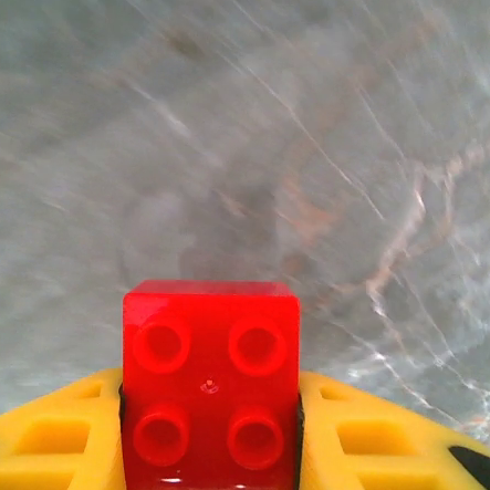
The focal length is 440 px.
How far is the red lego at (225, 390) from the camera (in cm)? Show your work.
Physical span: about 3.1 cm
Endpoints: (123, 389), (298, 391)
Span in pixels = sqrt((298 - 123)^2 + (391 - 389)^2) = 175 px
Distance = focal length * physical span / span in pixels = 440 * 3.1 / 175 = 7.8 cm
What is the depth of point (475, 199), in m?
0.127
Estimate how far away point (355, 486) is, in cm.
5.4
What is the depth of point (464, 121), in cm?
12.7
